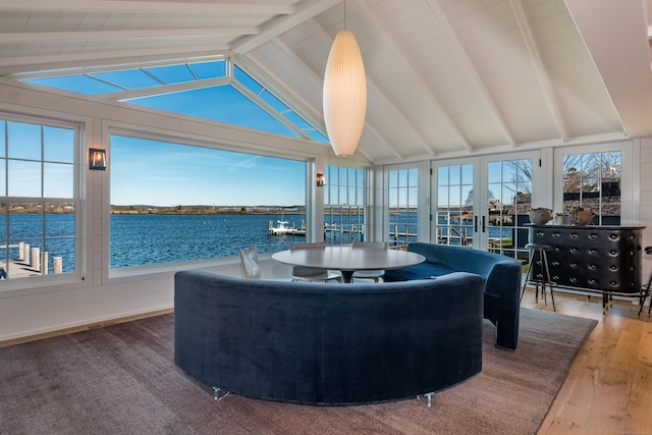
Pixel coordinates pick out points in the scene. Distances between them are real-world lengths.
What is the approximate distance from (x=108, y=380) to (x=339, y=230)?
4.85 m

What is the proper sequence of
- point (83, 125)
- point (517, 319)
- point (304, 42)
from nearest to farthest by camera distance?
point (517, 319)
point (83, 125)
point (304, 42)

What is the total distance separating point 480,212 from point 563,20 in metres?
3.16

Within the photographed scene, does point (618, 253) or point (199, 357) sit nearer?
point (199, 357)

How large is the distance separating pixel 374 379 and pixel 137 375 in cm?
176

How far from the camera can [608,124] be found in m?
4.55

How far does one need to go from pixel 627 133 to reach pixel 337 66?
395cm

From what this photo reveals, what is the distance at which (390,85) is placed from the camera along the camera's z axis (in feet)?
15.9

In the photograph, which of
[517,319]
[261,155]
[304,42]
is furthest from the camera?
[261,155]

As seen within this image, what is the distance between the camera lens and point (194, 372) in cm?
219

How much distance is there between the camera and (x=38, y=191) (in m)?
3.53

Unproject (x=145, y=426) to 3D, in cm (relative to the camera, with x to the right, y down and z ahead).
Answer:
(-100, 116, 192)

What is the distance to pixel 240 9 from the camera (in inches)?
128

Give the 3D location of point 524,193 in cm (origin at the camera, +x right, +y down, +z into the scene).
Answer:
(312, -38, 547)

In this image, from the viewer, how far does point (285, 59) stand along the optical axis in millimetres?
4887

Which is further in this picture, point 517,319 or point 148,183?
point 148,183

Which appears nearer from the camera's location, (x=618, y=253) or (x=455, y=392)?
(x=455, y=392)

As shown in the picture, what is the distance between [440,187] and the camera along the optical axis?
642 centimetres

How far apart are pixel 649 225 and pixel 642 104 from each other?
2.05 meters

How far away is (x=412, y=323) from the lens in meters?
1.97

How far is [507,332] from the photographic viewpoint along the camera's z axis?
2.99 m

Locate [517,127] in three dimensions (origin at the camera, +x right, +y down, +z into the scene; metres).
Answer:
(2.80, -1.31, 5.09)

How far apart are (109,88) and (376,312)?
13.0 feet
